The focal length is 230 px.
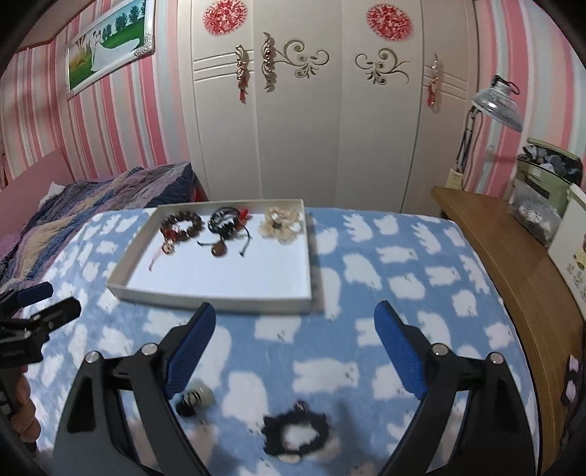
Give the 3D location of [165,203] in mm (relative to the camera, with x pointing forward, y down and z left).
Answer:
(951, -179, 616)

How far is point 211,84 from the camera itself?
840 millimetres

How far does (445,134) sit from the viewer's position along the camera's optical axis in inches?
35.44

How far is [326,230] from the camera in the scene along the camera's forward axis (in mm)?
424

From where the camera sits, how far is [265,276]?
1.114 feet

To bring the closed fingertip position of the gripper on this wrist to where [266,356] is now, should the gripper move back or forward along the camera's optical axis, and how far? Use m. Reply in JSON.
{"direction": "forward", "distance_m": 0.112}

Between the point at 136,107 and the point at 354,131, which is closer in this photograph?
the point at 354,131

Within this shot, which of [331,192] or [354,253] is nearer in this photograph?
[354,253]

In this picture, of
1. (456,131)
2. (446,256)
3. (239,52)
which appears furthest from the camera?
(456,131)

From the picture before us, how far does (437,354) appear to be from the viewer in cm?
6.3

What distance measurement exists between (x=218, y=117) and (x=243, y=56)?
1.100ft

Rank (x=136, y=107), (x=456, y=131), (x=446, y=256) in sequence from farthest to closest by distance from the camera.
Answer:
(x=136, y=107) → (x=456, y=131) → (x=446, y=256)

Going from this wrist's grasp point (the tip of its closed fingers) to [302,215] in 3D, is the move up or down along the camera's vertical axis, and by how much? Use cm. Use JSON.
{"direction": "up", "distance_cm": 8.2}

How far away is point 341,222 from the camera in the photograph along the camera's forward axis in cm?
44.1

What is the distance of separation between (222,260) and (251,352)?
170mm

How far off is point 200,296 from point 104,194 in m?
1.50

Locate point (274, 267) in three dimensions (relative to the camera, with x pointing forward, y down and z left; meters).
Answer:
(0.354, 0.042, 0.029)

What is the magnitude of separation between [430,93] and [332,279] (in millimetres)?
1089

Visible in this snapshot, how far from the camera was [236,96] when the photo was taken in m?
0.89

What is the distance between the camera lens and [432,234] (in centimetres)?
40.7

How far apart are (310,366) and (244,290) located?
5.67 inches

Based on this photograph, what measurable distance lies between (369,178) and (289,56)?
739mm

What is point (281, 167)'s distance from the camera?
3.671ft

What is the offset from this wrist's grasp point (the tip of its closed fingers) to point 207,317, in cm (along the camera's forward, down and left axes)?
(-2.9, 0.1, 4.3)

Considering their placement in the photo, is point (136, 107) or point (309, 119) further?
point (136, 107)

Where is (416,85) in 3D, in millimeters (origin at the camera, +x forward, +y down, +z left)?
(772, -743, -589)

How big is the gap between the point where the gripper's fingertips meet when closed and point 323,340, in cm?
15.9
